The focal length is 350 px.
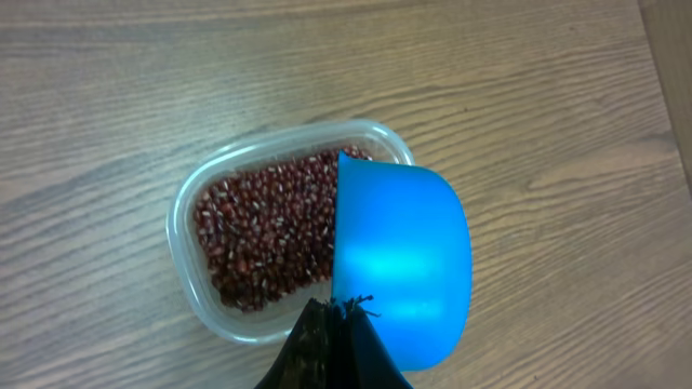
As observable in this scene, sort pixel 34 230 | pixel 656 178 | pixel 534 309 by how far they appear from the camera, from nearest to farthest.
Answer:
pixel 34 230
pixel 534 309
pixel 656 178

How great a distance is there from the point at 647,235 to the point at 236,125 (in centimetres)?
48.3

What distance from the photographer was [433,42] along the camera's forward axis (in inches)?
13.27

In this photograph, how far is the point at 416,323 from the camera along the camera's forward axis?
0.104 metres

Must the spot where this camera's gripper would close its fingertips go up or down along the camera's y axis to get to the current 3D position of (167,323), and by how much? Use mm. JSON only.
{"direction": "down", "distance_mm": 58}

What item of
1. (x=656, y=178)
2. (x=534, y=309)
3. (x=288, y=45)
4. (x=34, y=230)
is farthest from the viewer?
(x=656, y=178)

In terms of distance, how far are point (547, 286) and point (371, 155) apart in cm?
25.4

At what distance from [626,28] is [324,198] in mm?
453

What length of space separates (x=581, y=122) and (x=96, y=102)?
0.468m

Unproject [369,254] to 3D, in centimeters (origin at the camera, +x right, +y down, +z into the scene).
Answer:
(0.8, 1.8, 10.5)

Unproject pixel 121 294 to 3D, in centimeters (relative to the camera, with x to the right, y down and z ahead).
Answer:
(-15.3, 7.0, 24.0)

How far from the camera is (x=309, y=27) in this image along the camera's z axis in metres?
0.298

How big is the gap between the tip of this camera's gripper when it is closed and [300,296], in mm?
168

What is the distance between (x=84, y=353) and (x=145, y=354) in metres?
0.036

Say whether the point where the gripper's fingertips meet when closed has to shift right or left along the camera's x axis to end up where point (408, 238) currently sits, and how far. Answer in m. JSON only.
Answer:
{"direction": "right", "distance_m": 0.020}

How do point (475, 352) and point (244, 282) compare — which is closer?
point (244, 282)

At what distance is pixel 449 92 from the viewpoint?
33.9 cm

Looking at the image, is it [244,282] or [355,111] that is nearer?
[244,282]

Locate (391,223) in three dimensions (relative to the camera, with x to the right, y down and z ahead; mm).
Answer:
(15, 9, 110)

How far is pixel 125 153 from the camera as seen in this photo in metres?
0.247

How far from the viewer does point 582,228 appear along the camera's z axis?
15.16 inches

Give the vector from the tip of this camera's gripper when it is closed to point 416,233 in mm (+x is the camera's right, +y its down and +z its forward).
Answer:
(23, -22, 14)

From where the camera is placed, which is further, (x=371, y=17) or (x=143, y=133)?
(x=371, y=17)

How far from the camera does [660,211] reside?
1.407 feet

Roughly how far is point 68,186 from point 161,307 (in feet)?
0.339

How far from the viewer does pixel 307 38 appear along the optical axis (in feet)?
0.972

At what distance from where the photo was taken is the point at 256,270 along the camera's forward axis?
0.234 m
